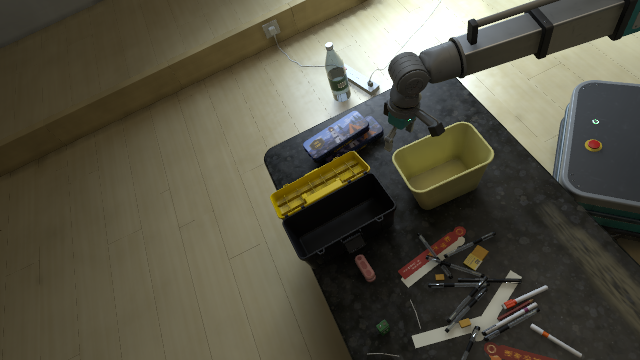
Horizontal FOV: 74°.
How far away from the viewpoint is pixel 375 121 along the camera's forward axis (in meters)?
1.353

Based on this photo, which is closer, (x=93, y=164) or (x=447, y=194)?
(x=447, y=194)

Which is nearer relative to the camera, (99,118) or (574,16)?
(574,16)

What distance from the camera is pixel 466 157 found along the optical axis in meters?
1.199

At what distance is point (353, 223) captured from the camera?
1.208 meters

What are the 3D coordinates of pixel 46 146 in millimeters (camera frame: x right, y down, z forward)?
(-1488, -182, 2314)

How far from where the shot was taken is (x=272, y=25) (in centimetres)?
230.3

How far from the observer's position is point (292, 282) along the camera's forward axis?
5.312 feet

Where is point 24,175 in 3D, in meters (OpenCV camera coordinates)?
(-1.598, -0.024, 2.301)

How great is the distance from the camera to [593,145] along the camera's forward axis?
1333 mm

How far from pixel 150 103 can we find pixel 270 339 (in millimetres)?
1519

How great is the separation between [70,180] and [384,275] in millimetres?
1836

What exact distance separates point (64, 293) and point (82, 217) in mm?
376

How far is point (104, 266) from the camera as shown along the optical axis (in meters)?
1.858

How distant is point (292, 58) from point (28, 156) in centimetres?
153.3

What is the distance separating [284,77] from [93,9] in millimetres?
1491

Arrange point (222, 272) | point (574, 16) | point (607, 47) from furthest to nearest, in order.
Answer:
point (607, 47), point (222, 272), point (574, 16)

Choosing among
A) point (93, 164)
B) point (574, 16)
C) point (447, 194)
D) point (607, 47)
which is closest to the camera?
point (574, 16)

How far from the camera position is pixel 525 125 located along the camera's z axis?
175.5 centimetres

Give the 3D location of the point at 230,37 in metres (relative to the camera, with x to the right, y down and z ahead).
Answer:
(-0.477, -0.760, 2.268)

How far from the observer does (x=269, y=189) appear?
187.8cm

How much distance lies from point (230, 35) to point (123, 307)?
4.697 feet

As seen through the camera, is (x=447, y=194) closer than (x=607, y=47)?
Yes
